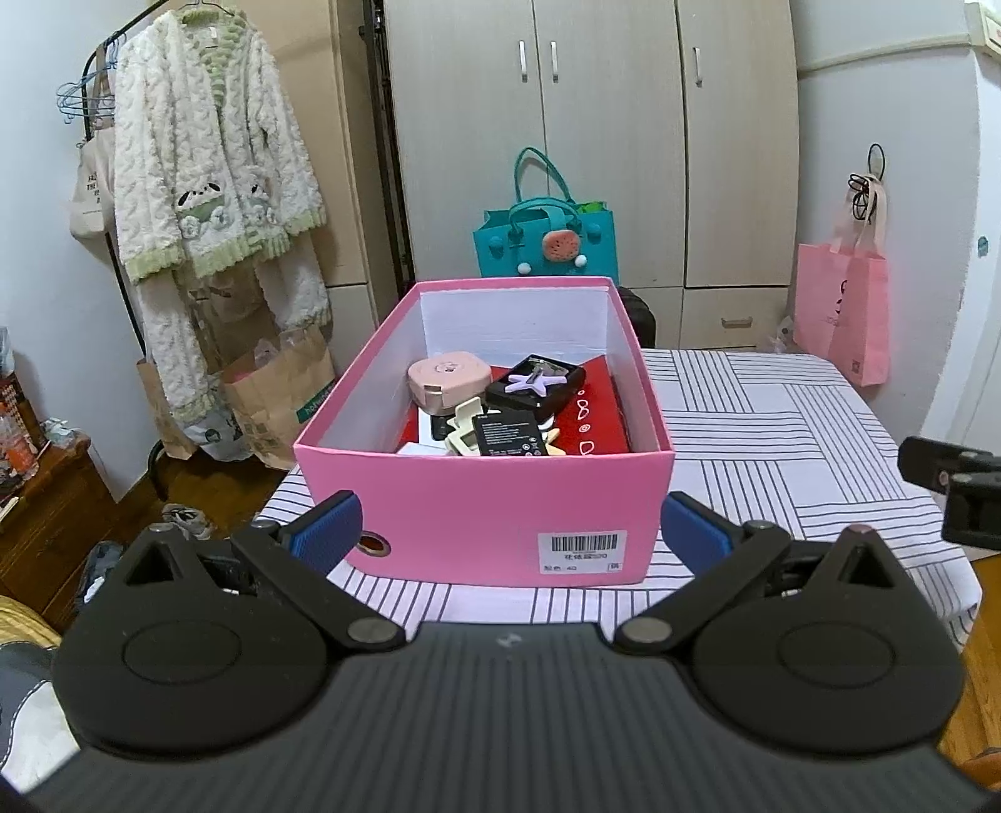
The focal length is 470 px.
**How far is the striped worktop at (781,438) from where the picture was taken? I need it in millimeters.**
Around 381 millimeters

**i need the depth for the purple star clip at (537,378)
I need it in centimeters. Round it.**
Around 40 centimeters

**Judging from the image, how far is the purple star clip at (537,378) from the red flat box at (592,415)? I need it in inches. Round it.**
Around 2 inches

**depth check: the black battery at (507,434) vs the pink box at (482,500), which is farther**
The black battery

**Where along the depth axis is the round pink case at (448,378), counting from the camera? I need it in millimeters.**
Around 413 millimeters

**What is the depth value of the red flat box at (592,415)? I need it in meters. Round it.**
Around 0.39 meters

